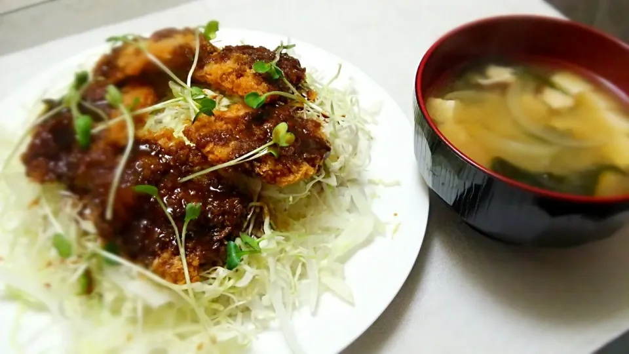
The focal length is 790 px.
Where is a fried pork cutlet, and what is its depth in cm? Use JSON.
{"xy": [135, 207], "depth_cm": 34.7}
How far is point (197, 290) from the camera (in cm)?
36.8
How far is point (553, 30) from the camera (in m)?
0.443
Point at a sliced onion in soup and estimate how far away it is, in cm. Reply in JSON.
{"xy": [534, 127], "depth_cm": 42.0}
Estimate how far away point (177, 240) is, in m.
0.363
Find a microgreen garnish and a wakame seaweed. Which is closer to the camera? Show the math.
Microgreen garnish: pixel (118, 172), depth ≈ 33.5 cm
Wakame seaweed: pixel (553, 179), depth ≈ 39.3 cm
Depths: 33.5 < 39.3
Closer: microgreen garnish
